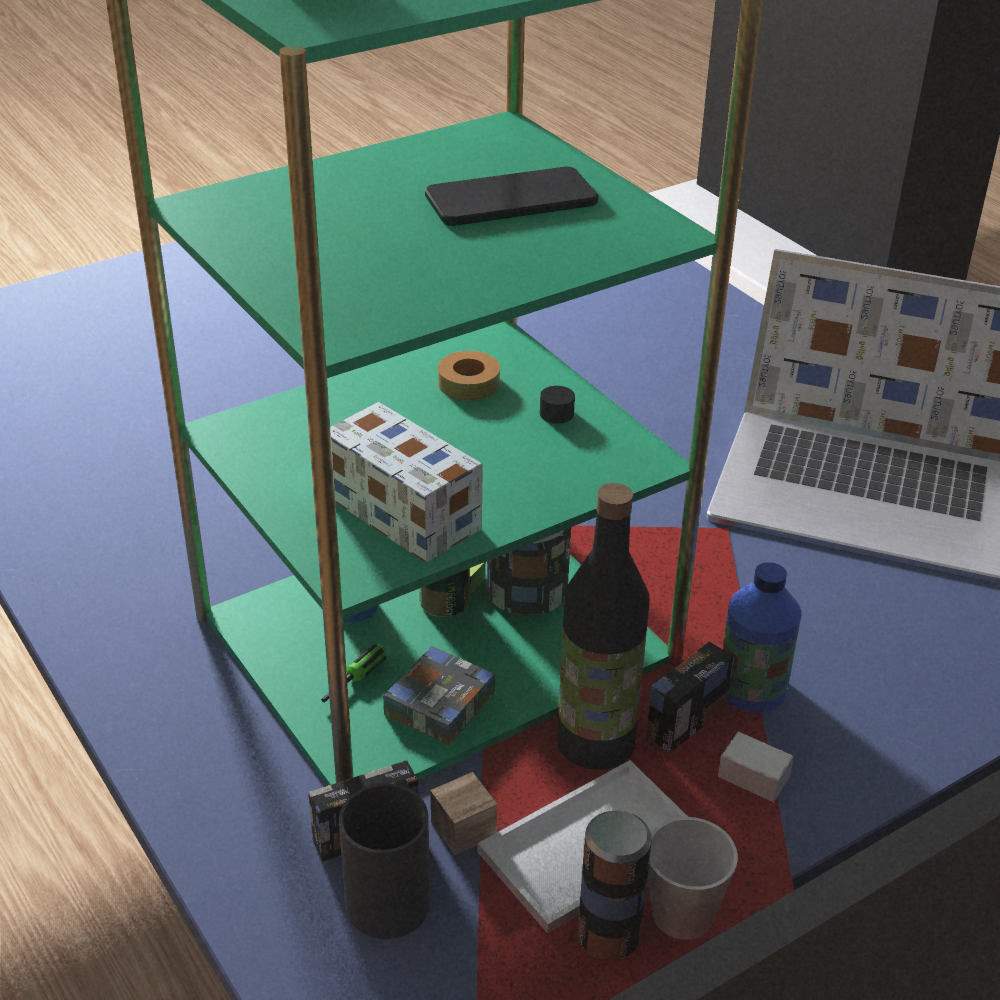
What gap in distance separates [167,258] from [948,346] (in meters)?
1.12

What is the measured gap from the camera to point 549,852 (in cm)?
132.9

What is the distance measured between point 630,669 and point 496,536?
0.580 ft

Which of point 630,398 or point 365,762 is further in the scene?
point 630,398

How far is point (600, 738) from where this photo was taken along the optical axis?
138.5 centimetres

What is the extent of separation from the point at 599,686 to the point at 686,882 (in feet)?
0.61

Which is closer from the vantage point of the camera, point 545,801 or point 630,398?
point 545,801

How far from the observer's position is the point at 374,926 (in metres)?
1.25

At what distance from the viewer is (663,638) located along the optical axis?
1558 mm

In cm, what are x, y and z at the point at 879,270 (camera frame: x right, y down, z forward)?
(45.5, -27.5, 178.3)

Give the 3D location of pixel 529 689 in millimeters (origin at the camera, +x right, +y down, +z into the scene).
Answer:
(29, 189, 1481)

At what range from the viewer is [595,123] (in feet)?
14.49

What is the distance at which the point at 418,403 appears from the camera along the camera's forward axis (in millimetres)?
1461

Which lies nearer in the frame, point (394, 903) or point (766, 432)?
point (394, 903)

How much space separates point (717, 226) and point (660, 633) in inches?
19.60

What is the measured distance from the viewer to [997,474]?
5.839ft

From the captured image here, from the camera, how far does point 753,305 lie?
6.939 ft
